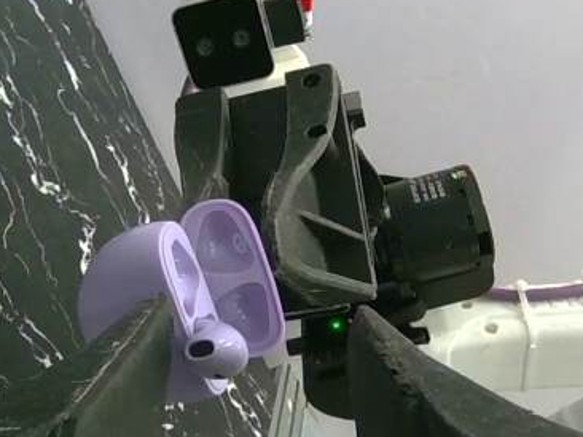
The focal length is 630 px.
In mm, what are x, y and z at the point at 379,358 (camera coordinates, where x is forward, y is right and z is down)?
(106, 15, 24)

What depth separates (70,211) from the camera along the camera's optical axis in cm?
44.4

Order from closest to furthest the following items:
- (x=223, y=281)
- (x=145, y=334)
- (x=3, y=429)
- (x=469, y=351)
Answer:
(x=3, y=429), (x=145, y=334), (x=223, y=281), (x=469, y=351)

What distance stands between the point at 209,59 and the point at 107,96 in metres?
0.320

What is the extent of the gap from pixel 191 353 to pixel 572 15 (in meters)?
0.603

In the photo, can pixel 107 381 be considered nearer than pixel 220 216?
Yes

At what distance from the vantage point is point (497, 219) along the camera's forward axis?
694 millimetres

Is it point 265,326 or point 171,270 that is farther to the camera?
point 265,326

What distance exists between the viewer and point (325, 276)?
203mm

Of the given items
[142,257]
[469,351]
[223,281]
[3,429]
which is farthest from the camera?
[469,351]

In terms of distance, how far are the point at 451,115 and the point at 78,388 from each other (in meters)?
0.626

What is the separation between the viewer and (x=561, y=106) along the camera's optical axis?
65.2 centimetres

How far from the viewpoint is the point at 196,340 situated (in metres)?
0.153

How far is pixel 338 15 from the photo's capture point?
2.126ft

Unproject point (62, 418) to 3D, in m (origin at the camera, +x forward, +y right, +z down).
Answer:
(0.077, -0.029, 0.025)

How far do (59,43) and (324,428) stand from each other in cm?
57.0

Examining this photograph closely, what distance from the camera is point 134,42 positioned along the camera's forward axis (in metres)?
0.664

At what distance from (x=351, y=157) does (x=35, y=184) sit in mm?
253

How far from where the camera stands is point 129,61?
2.153 feet

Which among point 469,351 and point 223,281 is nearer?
point 223,281

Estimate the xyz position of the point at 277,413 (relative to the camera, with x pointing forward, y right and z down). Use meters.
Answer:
(0.704, -0.016, 0.222)

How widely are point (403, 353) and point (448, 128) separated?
594 mm

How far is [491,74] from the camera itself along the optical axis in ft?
2.133
